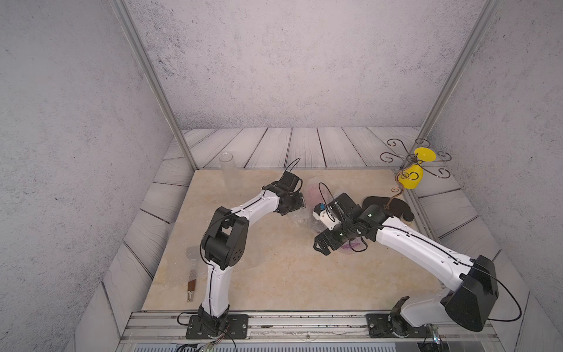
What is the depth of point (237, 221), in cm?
53.5
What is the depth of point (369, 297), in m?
0.81
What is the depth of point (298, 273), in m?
0.86
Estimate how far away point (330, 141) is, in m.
1.14
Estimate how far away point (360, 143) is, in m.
1.15
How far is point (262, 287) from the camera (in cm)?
83.6
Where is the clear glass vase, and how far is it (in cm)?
(228, 167), 102.4 cm
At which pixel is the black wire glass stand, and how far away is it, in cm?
(411, 165), 84.2 cm
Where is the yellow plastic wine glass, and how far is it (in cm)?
(410, 178), 74.7 cm
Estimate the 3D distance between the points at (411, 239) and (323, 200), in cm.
27.8
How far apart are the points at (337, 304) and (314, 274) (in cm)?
12.8
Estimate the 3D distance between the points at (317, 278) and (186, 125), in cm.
90.8
